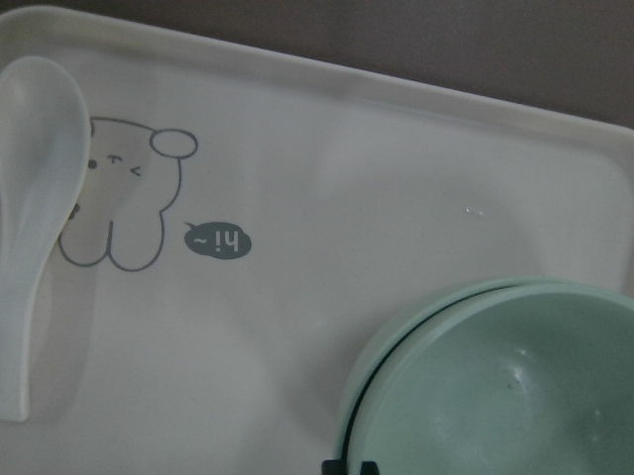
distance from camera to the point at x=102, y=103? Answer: 0.186 m
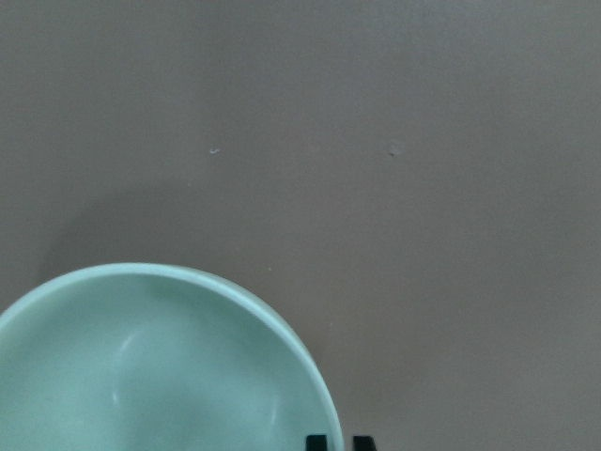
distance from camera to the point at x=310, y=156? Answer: 0.186 m
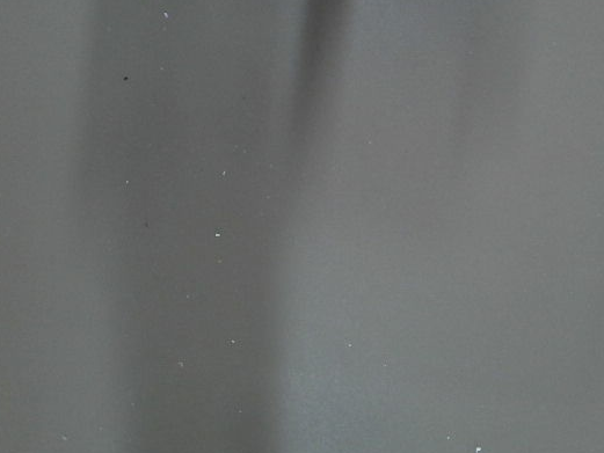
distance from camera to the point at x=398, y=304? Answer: 0.319 m
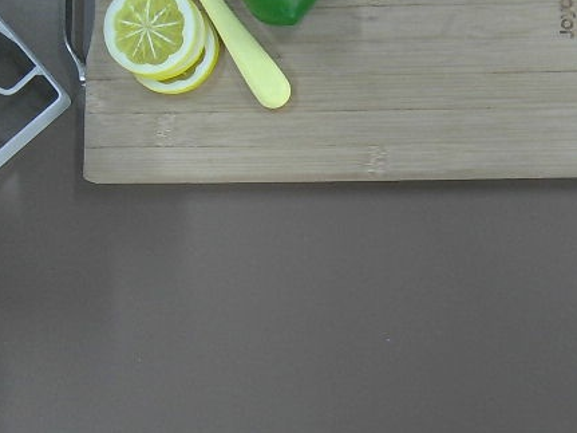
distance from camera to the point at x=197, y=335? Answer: 0.398 m
